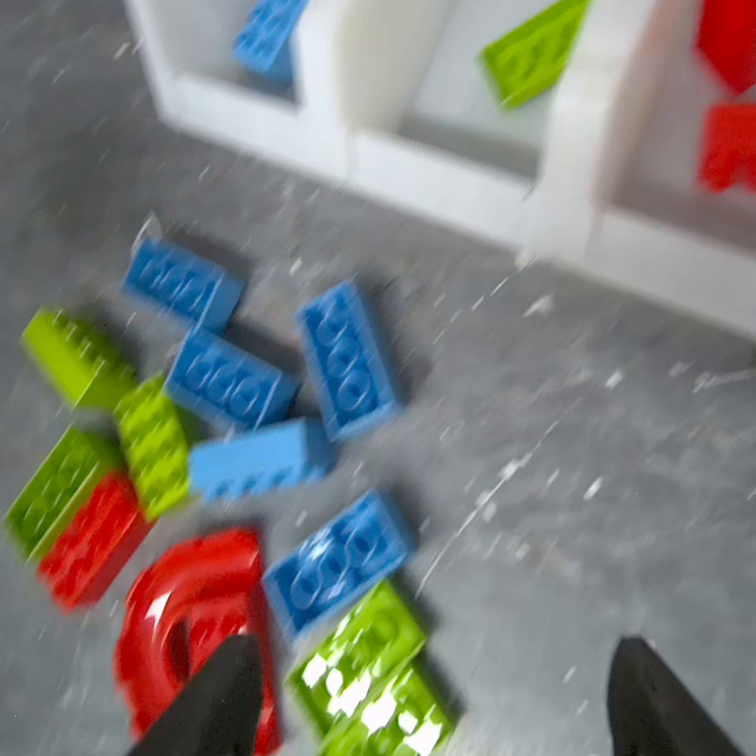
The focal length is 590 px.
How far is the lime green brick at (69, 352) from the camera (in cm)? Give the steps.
Real span ≈ 6.8 cm
Edge pixels: (35, 316), (117, 401)
Apparent span = √((117 − 35)² + (401 − 316)²) = 118 px
Distance = focal length × real span / apparent span = 590 × 6.8 / 118 = 34.0 cm
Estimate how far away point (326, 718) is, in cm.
26.3
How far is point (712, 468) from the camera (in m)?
0.242
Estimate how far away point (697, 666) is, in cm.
23.0
